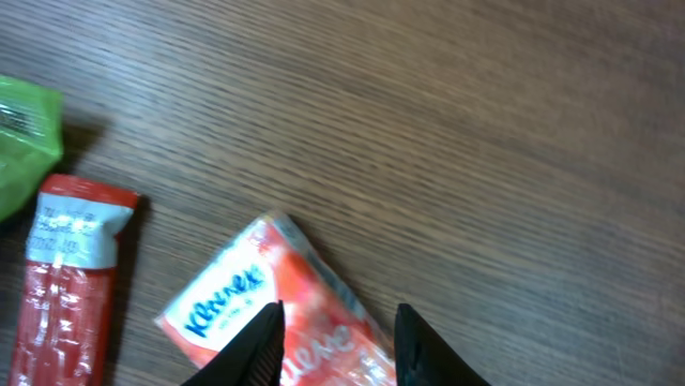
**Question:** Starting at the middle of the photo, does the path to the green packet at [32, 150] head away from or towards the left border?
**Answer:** Towards.

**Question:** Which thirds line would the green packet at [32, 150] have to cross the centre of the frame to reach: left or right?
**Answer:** Right.

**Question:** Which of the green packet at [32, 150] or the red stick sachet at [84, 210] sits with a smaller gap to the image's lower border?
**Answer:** The red stick sachet.

